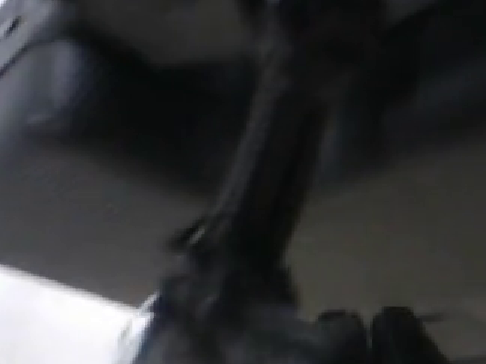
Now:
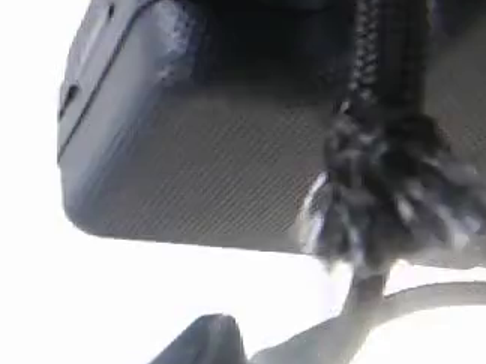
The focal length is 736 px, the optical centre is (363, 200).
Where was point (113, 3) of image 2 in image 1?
[19, 18]
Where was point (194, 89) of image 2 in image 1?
[64, 143]
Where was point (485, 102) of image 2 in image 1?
[368, 239]
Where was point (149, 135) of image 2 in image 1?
[8, 169]
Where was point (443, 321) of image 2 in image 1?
out of view
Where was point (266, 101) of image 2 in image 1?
[141, 175]
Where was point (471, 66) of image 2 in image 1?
[359, 206]
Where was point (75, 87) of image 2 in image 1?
out of view
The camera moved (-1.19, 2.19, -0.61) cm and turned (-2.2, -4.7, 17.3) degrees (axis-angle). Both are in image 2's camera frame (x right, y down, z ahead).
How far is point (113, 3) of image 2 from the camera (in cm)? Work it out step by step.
Match in image 1: (19, 18)
Lens distortion: small
Without the rotation = (19, 18) rotated by (2.2, 4.7, -17.3) degrees = (46, 94)
Shift in y = 94 - 3 = 91 px
Pixels from centre = 94 - 200 = -106 px
Depth = (focal length * move down - pixels from centre * move ahead) / shift = (736 * 2.19 - (-106) * (-0.61)) / 91 = (1611.84 - 64.66) / 91 = 1547.18 / 91 = 17.0 cm
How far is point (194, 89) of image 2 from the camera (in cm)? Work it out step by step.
Match in image 1: (64, 143)
Lens distortion: small
Without the rotation = (64, 143) rotated by (2.2, 4.7, -17.3) degrees = (124, 197)
Shift in y = 197 - 89 = 108 px
Pixels from centre = 197 - 200 = -3 px
Depth = (focal length * move down - pixels from centre * move ahead) / shift = (736 * 2.19 - (-3) * (-0.61)) / 108 = (1611.84 - 1.83) / 108 = 1610.01 / 108 = 14.9 cm
